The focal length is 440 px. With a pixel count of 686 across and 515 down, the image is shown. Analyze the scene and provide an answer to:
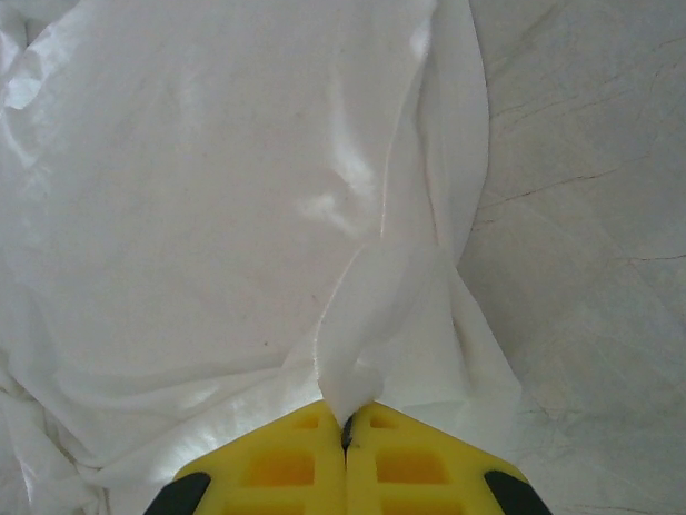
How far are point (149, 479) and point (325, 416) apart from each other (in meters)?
0.256

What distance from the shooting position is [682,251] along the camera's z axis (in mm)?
146

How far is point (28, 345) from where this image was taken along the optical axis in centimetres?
38.7

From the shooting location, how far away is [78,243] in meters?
0.354

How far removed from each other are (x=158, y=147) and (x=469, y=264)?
0.233 meters

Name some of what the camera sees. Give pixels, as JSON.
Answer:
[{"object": "fabric", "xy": [361, 348]}]

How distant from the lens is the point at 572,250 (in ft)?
0.538

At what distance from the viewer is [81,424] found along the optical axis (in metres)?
0.329

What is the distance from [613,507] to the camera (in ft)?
0.496

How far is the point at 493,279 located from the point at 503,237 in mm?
18

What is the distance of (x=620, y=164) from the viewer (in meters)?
0.157

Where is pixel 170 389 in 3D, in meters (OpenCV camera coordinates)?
(-0.110, 0.085, 0.276)

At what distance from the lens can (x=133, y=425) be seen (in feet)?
0.961

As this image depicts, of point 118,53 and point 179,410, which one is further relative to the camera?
point 118,53

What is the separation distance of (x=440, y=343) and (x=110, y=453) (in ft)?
0.869

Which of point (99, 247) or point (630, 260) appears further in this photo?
point (99, 247)

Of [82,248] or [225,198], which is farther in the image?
[82,248]

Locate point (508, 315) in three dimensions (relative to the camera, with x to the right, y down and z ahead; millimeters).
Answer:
(66, 23, 174)
